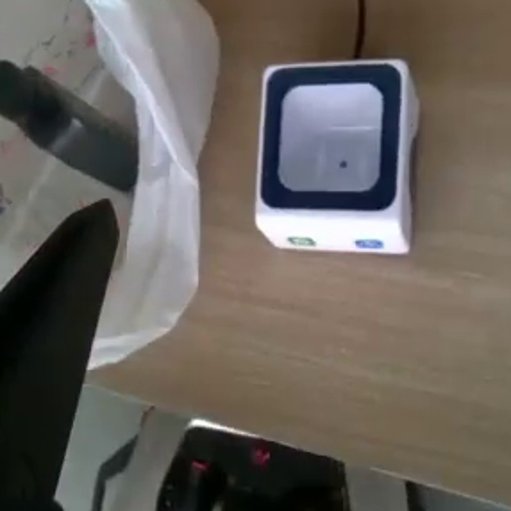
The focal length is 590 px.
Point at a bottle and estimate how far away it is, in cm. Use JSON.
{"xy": [61, 124], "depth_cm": 36.9}
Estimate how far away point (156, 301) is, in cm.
37.3
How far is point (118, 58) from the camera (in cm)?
38.4
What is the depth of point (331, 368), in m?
0.39
